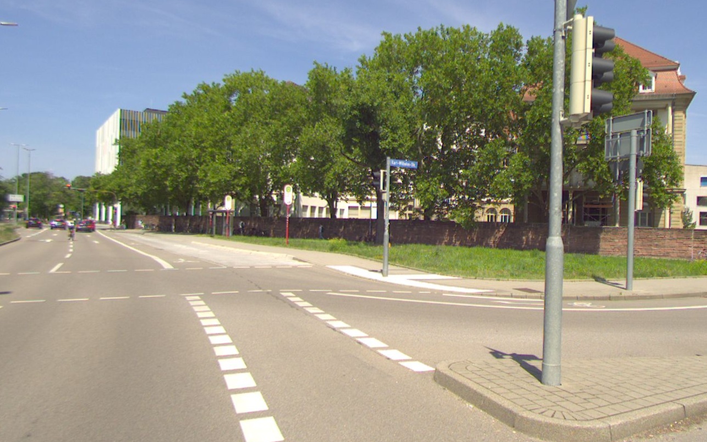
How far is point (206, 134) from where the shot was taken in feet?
197

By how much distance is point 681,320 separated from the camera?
9844mm

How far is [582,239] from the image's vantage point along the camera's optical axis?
140ft

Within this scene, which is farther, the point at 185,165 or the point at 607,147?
the point at 185,165

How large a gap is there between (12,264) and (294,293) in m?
11.4

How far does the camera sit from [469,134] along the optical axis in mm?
50499

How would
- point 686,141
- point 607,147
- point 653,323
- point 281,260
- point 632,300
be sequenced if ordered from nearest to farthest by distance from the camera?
1. point 653,323
2. point 632,300
3. point 607,147
4. point 281,260
5. point 686,141

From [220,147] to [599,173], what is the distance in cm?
4128

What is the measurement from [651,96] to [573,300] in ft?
155

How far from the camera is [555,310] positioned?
10847 mm

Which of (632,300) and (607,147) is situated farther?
(607,147)

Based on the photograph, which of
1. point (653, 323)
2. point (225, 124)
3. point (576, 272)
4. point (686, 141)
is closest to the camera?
point (653, 323)

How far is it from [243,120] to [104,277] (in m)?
48.6

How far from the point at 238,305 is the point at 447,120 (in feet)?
120

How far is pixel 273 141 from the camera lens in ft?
193

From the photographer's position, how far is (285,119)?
170 feet

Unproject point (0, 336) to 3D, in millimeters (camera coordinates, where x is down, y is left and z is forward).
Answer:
(1419, 4461, 7530)

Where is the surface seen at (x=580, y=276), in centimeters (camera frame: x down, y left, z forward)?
(176, -753, 1739)

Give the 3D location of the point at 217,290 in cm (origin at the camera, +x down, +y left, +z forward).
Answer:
(143, 287, 1208)

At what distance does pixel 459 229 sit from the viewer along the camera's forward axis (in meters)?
47.7

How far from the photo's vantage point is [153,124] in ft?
218

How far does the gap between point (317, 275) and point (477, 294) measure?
15.5 ft

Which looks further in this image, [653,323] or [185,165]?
[185,165]
